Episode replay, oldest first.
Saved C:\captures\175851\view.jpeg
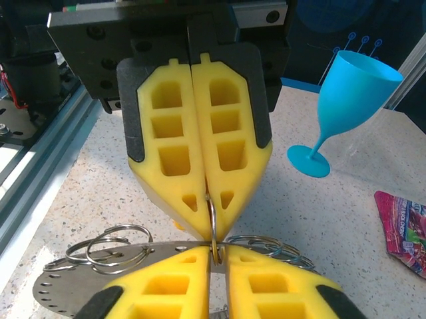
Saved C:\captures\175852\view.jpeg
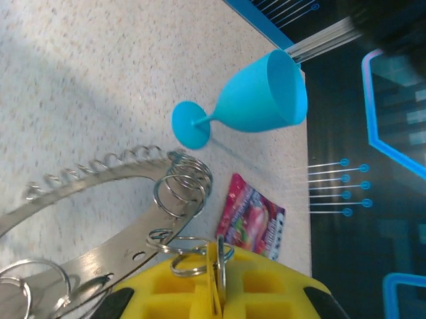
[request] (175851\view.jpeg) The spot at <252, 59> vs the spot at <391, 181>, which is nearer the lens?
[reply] The spot at <252, 59>.
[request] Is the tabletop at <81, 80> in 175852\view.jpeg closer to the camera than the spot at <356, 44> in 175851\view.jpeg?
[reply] Yes.
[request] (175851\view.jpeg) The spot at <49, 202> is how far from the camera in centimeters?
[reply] Around 27.0cm.
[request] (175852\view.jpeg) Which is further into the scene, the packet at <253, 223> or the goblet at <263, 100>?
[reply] The packet.
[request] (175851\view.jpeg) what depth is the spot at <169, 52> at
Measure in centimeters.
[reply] Around 9.8cm.
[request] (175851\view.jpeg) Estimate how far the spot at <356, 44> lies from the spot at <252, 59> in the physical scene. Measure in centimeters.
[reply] Around 69.1cm.
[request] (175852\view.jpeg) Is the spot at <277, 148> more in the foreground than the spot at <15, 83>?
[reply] No.
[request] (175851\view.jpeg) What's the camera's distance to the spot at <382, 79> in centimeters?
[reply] Around 29.0cm.
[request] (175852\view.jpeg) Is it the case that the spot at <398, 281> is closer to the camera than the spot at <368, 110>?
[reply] Yes.
